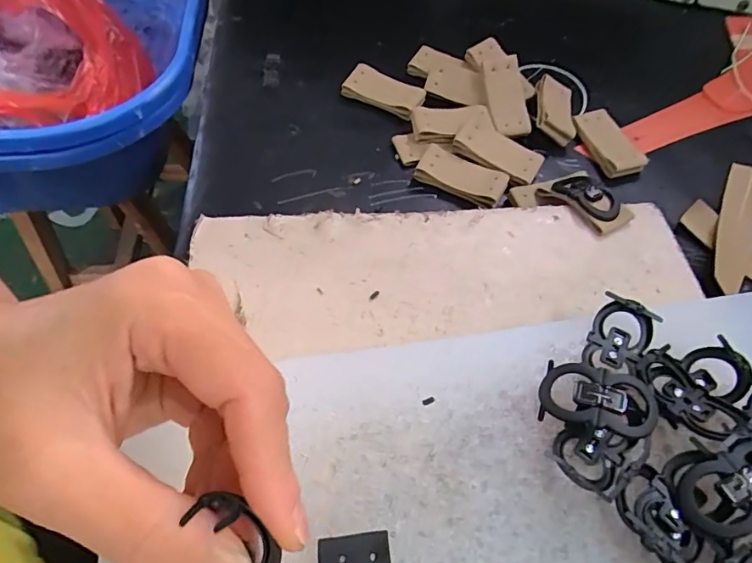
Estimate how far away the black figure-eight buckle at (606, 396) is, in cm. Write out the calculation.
Edges: (538, 387), (659, 414)
Physical size ≈ 5.4 cm
Apparent size = √((659 - 538)² + (414 - 387)²) = 124 px
Focal length ≈ 490 px
Depth = focal length × physical size / apparent size = 490 × 5.4 / 124 = 21.3 cm
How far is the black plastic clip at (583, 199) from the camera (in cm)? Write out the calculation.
Edges: (557, 180), (617, 217)
Physical size ≈ 4.6 cm
Apparent size = √((617 - 557)² + (217 - 180)²) = 70 px
Depth = focal length × physical size / apparent size = 490 × 4.6 / 70 = 32.2 cm
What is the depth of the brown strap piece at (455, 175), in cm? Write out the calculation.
Edges: (420, 159), (503, 194)
Physical size ≈ 6.5 cm
Apparent size = √((503 - 420)² + (194 - 159)²) = 90 px
Depth = focal length × physical size / apparent size = 490 × 6.5 / 90 = 35.4 cm
